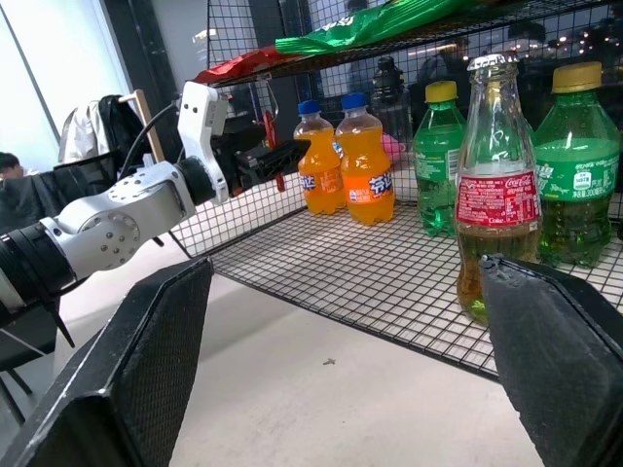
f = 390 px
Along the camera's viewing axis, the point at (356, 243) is 0.436 meters out.
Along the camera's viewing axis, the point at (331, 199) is 0.529 meters out.
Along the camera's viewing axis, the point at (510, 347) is 0.082 meters out.
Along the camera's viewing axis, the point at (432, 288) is 0.323 meters out.
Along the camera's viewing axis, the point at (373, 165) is 0.443 meters out.
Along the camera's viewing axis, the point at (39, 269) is 0.287 meters out.
